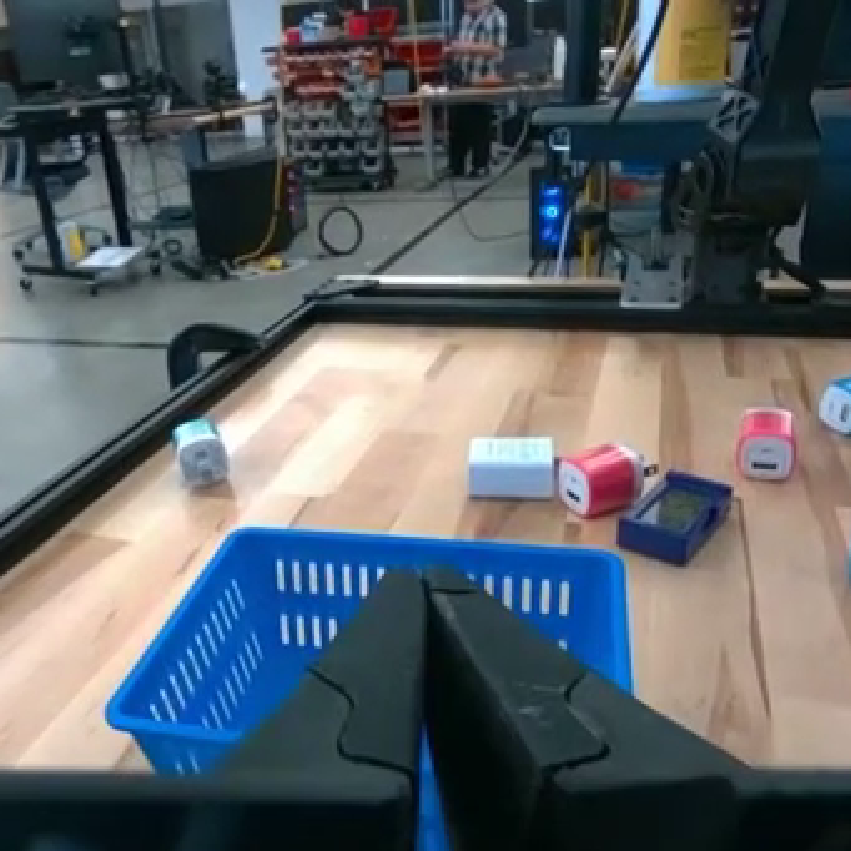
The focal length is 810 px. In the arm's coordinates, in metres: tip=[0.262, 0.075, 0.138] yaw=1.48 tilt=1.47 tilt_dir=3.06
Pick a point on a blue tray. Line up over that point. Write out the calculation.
Blue tray: pixel (290, 637)
Spot straight below the gripper: below the picture
Gap right in the picture ≈ -0.049 m
Gap up in the picture ≈ 0.181 m
Picture right, in the arm's axes = (cos(yaw), sin(yaw)) = (cos(1.48), sin(1.48)) = (0.091, 0.996)
Picture up, in the arm's axes = (-sin(yaw), cos(yaw)) = (-0.996, 0.091)
Move = gap right · picture right + gap up · picture up = -0.049 · (0.091, 0.996) + 0.181 · (-0.996, 0.091) = (-0.185, -0.032) m
Target = tip + move = (0.262, 0.075) + (-0.185, -0.032) = (0.077, 0.043) m
Distance to move = √((-0.185)² + (-0.032)²) = 0.188 m
Lined up to begin with (within 0.02 m)? 0.188 ≥ 0.02, so no
